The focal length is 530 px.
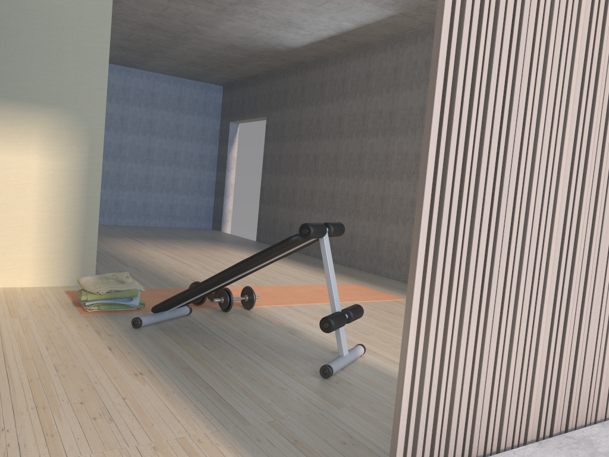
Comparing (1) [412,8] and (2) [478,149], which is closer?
(2) [478,149]

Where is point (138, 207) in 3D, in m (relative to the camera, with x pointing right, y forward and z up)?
(-3.00, 9.56, 0.37)

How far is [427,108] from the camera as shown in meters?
1.23

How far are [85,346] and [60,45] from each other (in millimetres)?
2381

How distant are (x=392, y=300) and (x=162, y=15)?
163 inches

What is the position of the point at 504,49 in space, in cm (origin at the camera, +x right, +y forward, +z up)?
(49, 128, 44)

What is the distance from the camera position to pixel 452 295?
1275 millimetres

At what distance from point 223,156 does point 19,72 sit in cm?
627

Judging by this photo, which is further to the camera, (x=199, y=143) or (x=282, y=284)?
(x=199, y=143)

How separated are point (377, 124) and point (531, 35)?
504cm

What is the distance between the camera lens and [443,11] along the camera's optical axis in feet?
3.83

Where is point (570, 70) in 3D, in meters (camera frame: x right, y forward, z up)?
(0.73, 1.45, 0.43)

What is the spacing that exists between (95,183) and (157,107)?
5.79 metres

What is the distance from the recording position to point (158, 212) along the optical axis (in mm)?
9762

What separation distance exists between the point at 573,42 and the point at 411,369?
0.97 metres

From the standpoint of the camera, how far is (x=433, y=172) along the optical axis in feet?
3.90

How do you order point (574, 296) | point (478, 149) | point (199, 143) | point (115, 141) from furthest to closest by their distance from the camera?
1. point (199, 143)
2. point (115, 141)
3. point (574, 296)
4. point (478, 149)

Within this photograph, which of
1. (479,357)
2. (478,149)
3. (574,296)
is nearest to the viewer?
(478,149)

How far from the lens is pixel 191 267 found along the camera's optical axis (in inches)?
218

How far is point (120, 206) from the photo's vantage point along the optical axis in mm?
9383

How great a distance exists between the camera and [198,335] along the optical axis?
123 inches

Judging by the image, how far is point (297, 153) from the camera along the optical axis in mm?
7788

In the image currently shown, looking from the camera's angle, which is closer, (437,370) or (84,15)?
(437,370)
